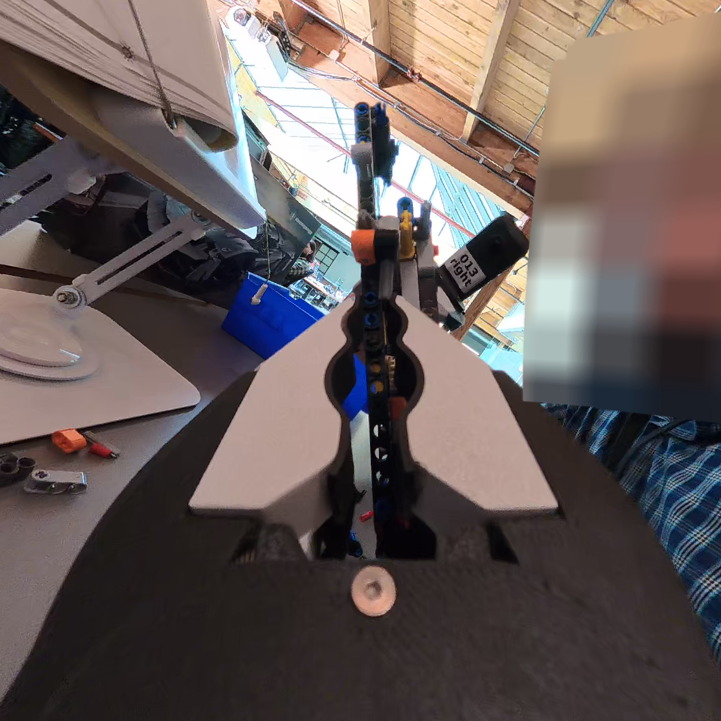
### Where along the depth axis is pixel (x=267, y=583), counting from the camera (cm)?
Approx. 5.3 centimetres

### By how much does the camera's distance to pixel (x=11, y=101) exceed its distance to pixel (x=465, y=517) (cm)?
Approx. 280.9 centimetres

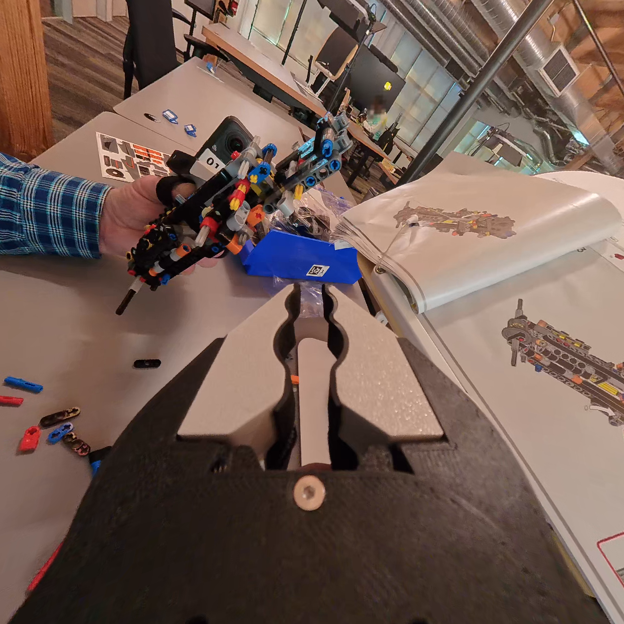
### Where along the depth axis is pixel (x=415, y=28), counting from the camera (cm)?
Approx. 483.0 centimetres

### By how much does the camera's distance to pixel (x=542, y=42) exceed its distance to pixel (x=207, y=184) (cm)?
Approx. 328.8 centimetres

